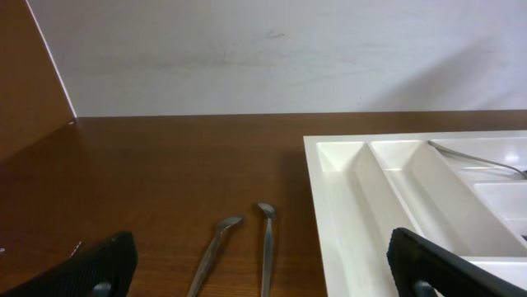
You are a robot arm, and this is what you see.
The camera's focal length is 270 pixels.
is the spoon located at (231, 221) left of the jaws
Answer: Yes
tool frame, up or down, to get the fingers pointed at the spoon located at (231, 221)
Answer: down
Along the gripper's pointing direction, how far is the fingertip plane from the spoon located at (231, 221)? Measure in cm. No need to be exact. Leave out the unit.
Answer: 19
